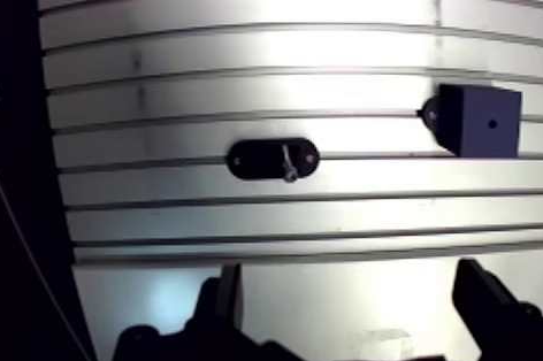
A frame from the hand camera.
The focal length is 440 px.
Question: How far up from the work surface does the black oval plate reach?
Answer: 20 millimetres

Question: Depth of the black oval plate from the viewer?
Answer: 489 millimetres

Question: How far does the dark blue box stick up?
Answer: 71 millimetres

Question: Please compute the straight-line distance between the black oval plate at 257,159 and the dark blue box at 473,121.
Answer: 240 millimetres

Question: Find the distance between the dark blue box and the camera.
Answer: 419 millimetres

